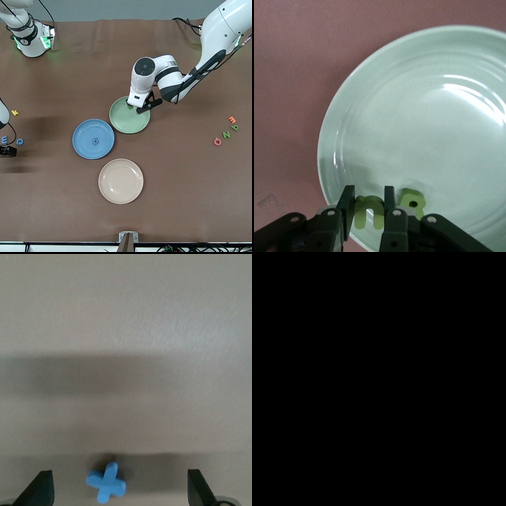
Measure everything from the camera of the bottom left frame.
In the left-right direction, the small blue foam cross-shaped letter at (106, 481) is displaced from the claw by 1 cm to the left.
